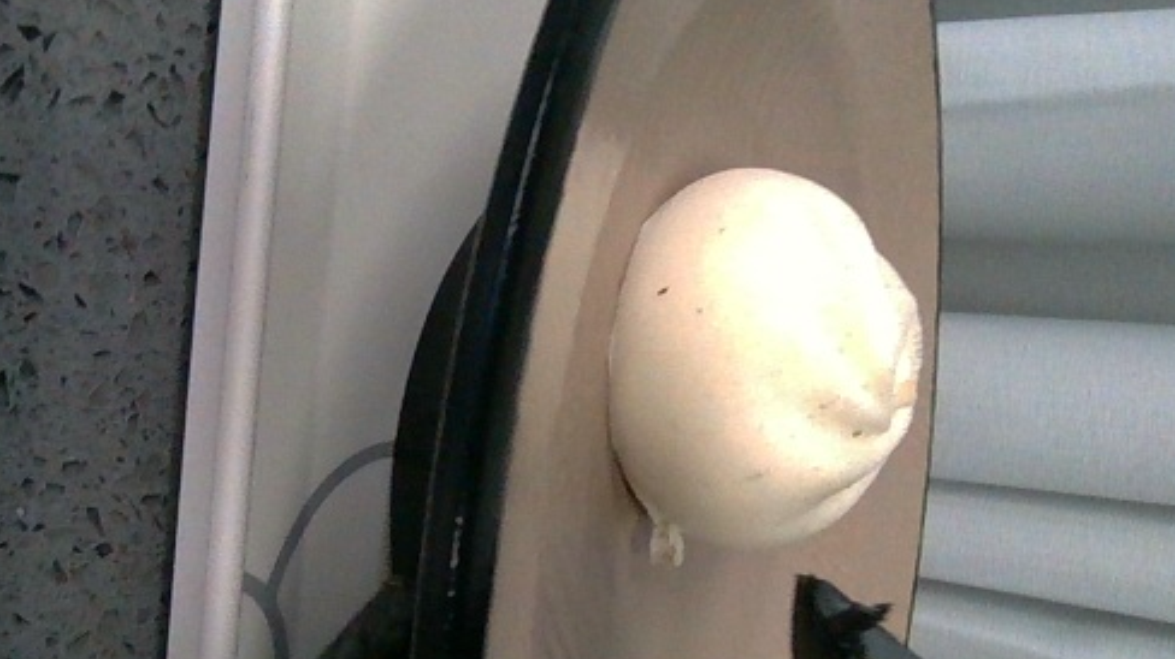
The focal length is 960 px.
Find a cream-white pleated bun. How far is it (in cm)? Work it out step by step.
Pixel: (766, 342)
Edges: (726, 171), (796, 539)
Size in pixels = √((796 − 726)² + (539 − 171)²) = 375 px
Physical size ≈ 5.4 cm
Depth = focal length × physical size / size in pixels = 960 × 5.4 / 375 = 13.8 cm
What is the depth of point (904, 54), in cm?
20.2
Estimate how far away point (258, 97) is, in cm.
10.2
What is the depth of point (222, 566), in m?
0.10
